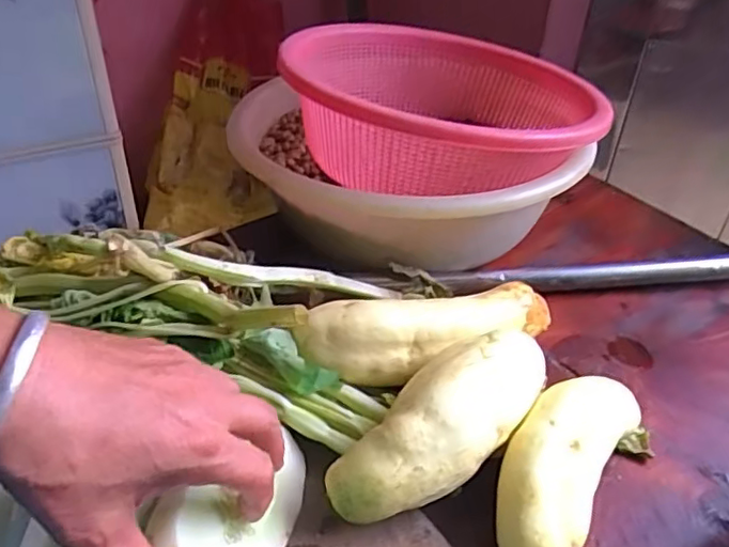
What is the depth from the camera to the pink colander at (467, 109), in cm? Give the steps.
Edges: (301, 113), (614, 113)
Real span across the view ≈ 28.2 cm
Span in the image = 614 − 301 = 313 px
Focal length ≈ 630 px
Distance from the camera = focal length × real span ÷ span in the image = 630 × 28.2 ÷ 313 = 56.8 cm
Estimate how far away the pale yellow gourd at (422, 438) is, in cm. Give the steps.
Edges: (528, 334), (352, 522)
Real span across the view ≈ 14.7 cm
Span in the image = √((528 − 352)² + (522 − 334)²) = 258 px
Distance from the camera = focal length × real span ÷ span in the image = 630 × 14.7 ÷ 258 = 35.9 cm
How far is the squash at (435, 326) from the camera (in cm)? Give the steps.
Edges: (298, 349), (550, 323)
Real span across the view ≈ 17.8 cm
Span in the image = √((550 − 298)² + (349 − 323)²) = 253 px
Distance from the camera = focal length × real span ÷ span in the image = 630 × 17.8 ÷ 253 = 44.3 cm
